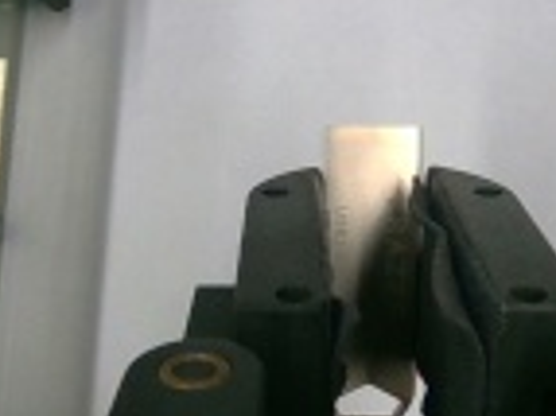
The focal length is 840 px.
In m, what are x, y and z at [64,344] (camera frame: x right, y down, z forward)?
(-0.042, 0.027, 0.168)

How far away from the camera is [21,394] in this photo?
0.167 meters

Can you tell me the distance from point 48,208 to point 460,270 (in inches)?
4.32

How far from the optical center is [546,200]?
162 millimetres

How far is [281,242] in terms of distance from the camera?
84mm

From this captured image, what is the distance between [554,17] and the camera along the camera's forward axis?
6.62 inches

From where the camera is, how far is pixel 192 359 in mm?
70

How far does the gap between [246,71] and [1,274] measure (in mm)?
64

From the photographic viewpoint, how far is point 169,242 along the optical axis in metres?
0.169

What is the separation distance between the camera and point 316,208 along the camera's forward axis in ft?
0.298

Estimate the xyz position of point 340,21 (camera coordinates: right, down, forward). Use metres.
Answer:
(0.013, -0.037, 0.173)

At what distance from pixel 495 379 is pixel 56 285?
0.117m

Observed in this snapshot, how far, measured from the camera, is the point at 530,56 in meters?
0.167

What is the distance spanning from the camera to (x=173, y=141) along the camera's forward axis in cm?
17.2

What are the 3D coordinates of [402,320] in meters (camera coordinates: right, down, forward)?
(0.014, 0.013, 0.093)
